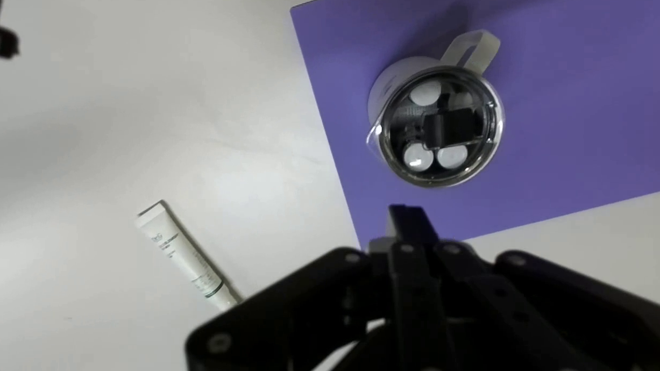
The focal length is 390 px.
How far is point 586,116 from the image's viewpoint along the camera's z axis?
0.361 m

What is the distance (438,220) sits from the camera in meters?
0.401

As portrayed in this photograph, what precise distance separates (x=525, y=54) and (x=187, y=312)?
0.433 meters

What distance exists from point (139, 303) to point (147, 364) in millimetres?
90

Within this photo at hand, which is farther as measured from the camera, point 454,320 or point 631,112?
point 631,112

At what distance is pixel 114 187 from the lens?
0.394m

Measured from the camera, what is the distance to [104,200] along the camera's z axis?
40.0cm

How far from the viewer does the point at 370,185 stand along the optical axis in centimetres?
38.8

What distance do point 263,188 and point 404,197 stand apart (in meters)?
0.140

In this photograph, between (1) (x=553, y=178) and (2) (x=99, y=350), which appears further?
(2) (x=99, y=350)

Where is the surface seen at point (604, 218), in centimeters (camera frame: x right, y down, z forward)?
(28.2, 3.3, 40.0)

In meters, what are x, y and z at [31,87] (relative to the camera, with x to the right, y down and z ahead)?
(-0.269, -0.088, 0.362)

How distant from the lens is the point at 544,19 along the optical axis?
332mm

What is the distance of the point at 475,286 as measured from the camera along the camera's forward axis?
9.9cm

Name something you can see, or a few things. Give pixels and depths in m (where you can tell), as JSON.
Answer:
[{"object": "pale handle", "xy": [484, 54], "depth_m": 0.269}, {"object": "clear lid", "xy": [405, 119]}, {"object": "black block", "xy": [449, 127], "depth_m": 0.271}]

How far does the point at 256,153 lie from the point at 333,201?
0.089m

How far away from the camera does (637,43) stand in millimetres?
338

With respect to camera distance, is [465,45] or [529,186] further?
[529,186]
